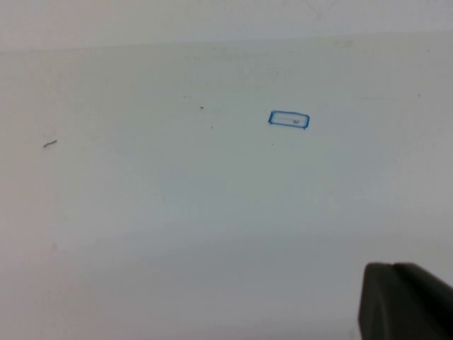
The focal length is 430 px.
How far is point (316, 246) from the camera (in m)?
0.324
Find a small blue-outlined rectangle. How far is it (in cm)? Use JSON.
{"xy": [285, 118], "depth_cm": 42.8}
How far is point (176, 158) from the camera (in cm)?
39.1
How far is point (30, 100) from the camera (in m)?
0.451
